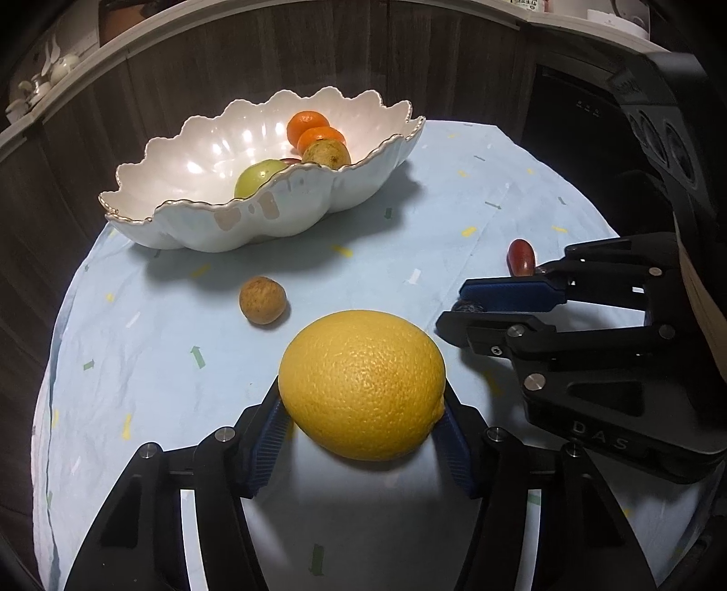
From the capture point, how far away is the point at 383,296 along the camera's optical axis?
156mm

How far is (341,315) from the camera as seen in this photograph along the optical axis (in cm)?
9.6

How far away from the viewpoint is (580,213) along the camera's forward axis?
205 millimetres

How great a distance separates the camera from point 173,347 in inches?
5.32

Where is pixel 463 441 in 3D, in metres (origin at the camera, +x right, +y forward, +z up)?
(0.031, 0.073, -0.039)

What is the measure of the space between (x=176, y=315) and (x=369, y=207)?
6.29 inches

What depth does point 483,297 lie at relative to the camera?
0.453 ft

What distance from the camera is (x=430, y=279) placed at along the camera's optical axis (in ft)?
0.537

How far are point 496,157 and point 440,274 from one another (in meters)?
0.233

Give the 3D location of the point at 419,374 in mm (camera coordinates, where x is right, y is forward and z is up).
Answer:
(17, 78, -19)

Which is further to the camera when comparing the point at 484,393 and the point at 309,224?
the point at 309,224

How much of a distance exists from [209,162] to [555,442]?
385mm

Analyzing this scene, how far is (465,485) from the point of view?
6.5 cm

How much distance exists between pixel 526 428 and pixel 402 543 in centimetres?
7.6

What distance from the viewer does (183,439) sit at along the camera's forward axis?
10.5cm

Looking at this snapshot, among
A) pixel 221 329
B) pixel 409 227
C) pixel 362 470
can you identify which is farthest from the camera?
pixel 409 227

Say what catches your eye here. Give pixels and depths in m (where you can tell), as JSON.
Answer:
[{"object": "small red fruit", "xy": [291, 161]}, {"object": "bowl", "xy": [318, 200], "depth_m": 0.140}, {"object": "large yellow fruit", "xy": [361, 384], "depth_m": 0.074}, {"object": "desk", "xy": [409, 237], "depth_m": 0.187}, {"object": "blueberry", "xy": [468, 307]}]

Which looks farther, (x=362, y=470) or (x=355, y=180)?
(x=355, y=180)
